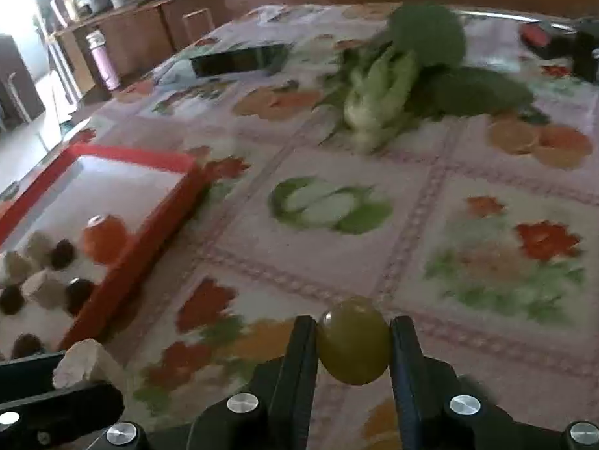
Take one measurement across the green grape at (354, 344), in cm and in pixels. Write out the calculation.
Actual span ≈ 2.6 cm
Edge pixels: (352, 298), (356, 385)
Apparent span = √((356 - 352)² + (385 - 298)²) = 87 px
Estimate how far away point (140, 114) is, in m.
0.404
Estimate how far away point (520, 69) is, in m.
0.357
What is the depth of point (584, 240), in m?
0.208
